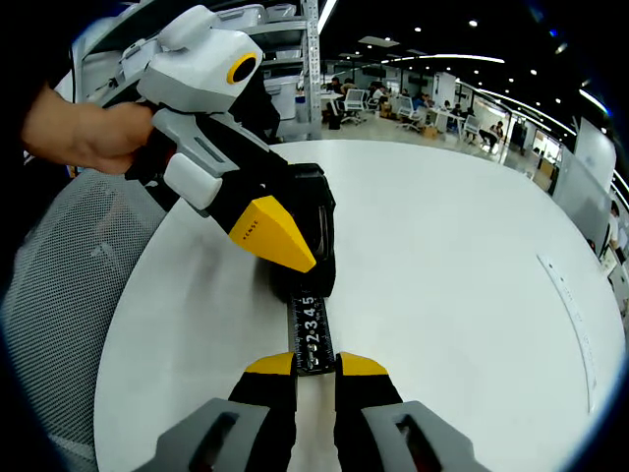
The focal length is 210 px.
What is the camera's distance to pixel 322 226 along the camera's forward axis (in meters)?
0.142

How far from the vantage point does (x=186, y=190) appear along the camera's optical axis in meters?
0.094

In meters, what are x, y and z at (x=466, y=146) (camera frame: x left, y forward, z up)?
(-3.051, 3.029, 2.139)

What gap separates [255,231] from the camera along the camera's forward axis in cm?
11.1

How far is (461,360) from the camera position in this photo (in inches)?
4.64

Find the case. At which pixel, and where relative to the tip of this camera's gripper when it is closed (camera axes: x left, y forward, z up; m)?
[313,221], offset (0.006, 0.016, 0.082)

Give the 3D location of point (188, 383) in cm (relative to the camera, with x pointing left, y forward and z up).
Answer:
(9.6, 11.1, -9.9)

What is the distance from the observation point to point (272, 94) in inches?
31.16

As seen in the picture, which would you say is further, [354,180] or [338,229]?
[354,180]

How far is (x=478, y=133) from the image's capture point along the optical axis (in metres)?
2.971

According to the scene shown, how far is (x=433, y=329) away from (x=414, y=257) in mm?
80

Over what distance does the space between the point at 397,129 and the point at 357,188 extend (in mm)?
4310

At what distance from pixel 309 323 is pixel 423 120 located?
480.0 cm

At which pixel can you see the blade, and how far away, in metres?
(309, 329), 0.124 metres

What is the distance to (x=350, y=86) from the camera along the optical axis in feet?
11.053

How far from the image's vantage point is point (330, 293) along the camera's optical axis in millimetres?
157

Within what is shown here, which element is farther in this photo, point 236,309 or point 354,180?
point 354,180

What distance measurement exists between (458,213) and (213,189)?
307 millimetres

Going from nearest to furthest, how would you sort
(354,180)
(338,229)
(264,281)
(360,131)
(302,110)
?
(264,281) → (338,229) → (354,180) → (302,110) → (360,131)
